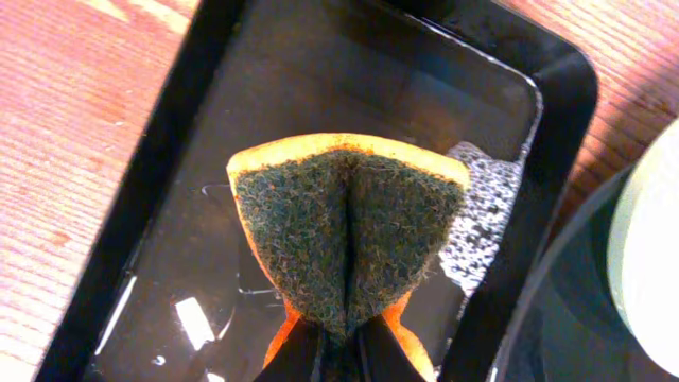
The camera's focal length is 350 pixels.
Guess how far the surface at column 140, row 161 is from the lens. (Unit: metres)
It's about 0.142 m away.
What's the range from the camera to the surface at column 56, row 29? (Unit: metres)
Approximately 0.168 m.
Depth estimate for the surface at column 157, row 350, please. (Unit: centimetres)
17.7 cm.
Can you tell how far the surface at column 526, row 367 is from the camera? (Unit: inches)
Looks like 8.2 in.
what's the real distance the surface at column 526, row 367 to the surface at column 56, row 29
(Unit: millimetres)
317 mm
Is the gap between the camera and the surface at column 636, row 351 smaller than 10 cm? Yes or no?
No.
